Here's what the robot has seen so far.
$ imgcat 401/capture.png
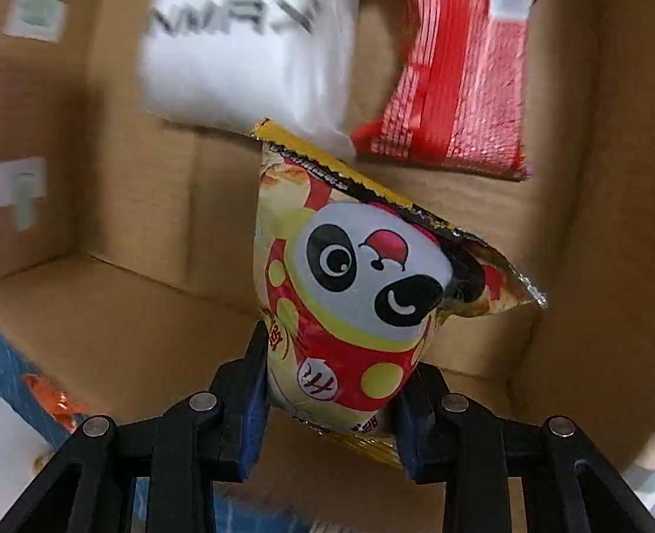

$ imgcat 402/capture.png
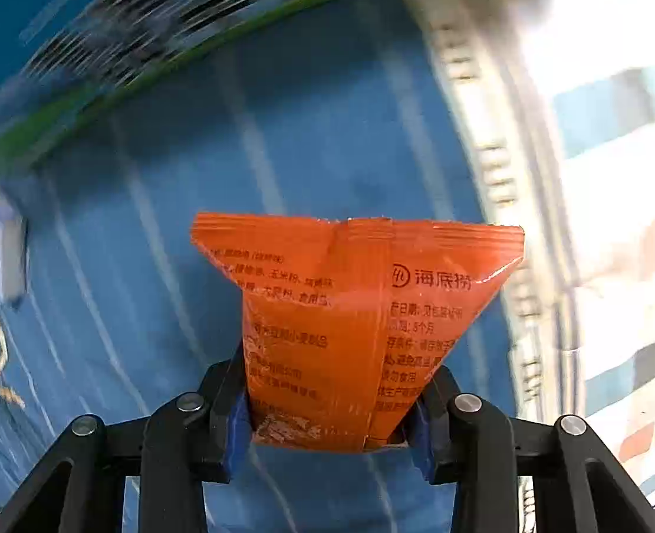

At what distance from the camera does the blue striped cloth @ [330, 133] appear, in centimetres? 13.9 cm
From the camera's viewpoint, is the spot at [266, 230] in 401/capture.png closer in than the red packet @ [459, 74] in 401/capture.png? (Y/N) Y
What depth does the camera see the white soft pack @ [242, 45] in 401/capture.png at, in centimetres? 10.5 cm
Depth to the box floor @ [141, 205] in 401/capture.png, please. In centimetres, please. 20.8 cm
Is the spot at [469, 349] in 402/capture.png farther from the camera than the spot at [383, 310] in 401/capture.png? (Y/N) Y
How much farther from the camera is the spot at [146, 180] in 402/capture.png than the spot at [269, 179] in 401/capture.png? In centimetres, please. 7.1 cm
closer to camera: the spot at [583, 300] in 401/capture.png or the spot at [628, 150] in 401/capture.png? The spot at [628, 150] in 401/capture.png
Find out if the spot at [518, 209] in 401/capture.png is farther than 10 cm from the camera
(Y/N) Y
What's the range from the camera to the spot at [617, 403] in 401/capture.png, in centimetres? 8.0 cm
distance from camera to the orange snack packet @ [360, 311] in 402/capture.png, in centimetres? 6.9 cm
